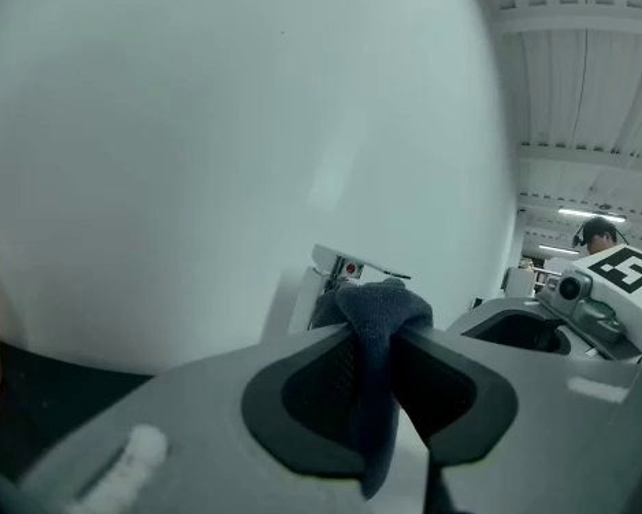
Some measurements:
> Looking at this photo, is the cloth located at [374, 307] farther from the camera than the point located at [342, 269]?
No
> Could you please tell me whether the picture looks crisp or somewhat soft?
Somewhat soft and hazy
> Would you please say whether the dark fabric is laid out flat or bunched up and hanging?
It is bunched up and hanging down between the gripper's jaws.
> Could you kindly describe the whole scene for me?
A gripper with dark-edged jaws holds a dark blue-grey fabric item in front of a large, smooth, pale surface, with a small metallic fitting just behind the fabric. On the right, another device with a camera and a black-and-white square marker is visible. Behind it, a person with dark hair can be seen in a room with a white ceiling and strip lights.
